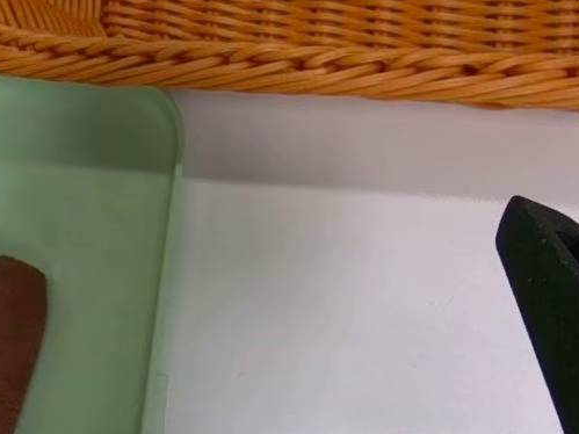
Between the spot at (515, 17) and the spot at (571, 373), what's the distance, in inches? 9.9 inches
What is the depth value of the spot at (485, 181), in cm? 33.1 centimetres
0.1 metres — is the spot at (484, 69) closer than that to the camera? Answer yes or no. no
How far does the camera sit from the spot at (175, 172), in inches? 12.8 inches
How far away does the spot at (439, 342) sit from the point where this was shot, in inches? 12.3 inches
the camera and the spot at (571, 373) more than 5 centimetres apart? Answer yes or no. yes
